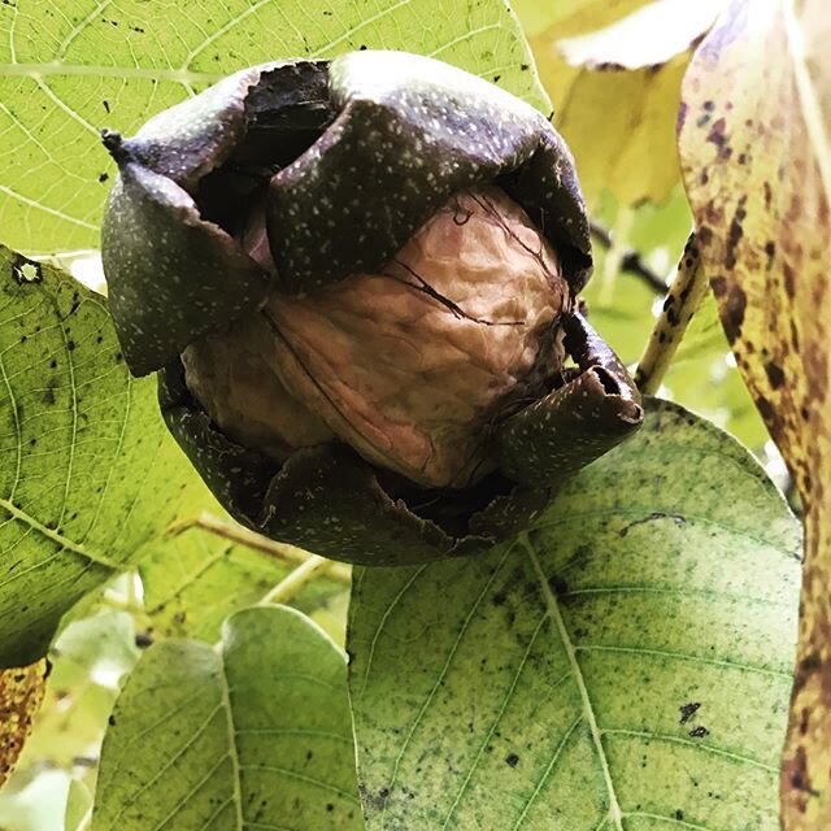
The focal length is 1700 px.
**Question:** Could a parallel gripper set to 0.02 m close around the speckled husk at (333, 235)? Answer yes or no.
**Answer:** no

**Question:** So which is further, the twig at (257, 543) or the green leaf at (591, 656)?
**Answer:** the twig

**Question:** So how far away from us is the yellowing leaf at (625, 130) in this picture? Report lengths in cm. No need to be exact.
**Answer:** 27 cm

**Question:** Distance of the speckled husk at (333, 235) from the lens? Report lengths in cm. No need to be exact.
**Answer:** 15 cm

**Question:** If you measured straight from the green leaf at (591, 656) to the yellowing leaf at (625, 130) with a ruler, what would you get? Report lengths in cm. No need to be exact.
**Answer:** 12 cm

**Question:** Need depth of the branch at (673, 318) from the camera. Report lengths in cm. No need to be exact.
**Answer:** 19 cm

